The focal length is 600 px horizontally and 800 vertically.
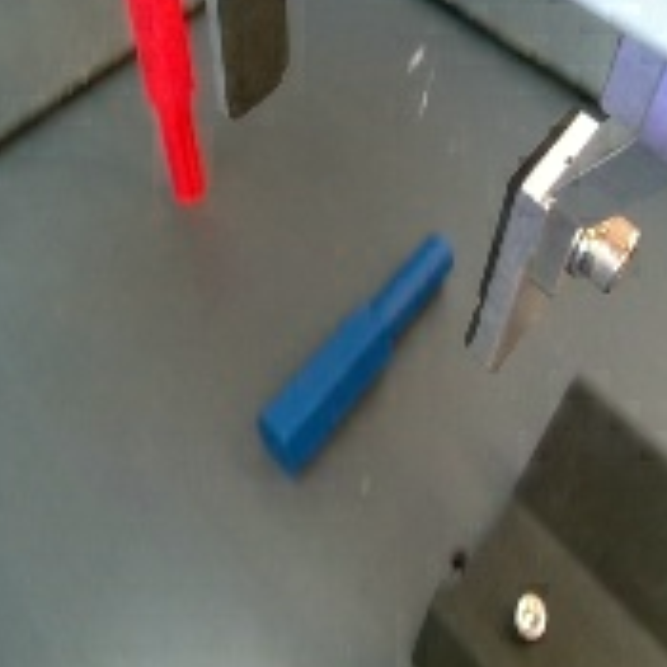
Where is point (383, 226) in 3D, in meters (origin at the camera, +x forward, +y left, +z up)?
(0.285, -0.024, 0.038)

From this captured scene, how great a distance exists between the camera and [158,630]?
204 mm

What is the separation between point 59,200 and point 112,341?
76 mm

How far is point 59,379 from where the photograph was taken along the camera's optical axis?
0.25 m

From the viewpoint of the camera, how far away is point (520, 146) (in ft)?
1.02

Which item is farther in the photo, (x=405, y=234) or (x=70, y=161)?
(x=70, y=161)

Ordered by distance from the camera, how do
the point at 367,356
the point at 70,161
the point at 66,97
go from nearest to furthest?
the point at 367,356 < the point at 70,161 < the point at 66,97

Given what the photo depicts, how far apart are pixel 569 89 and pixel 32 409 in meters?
0.30

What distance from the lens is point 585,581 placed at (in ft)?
0.67

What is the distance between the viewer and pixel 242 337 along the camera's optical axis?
0.26 m

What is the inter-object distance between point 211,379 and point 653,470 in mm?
164

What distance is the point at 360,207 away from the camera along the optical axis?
0.29m

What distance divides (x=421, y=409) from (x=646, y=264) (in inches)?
4.87

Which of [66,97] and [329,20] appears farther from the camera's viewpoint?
[329,20]

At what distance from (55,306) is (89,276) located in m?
0.02

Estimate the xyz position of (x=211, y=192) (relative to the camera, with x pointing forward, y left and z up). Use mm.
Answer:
(294, 61, 53)

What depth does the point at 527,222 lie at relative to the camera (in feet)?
0.37

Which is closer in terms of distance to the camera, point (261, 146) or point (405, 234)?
point (405, 234)

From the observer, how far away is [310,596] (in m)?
0.21

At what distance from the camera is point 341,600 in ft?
0.69

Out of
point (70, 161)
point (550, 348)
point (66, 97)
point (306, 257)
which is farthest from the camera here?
point (66, 97)

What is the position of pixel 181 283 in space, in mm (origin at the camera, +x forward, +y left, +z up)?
(269, 69, 17)

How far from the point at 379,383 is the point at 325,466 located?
1.41 inches
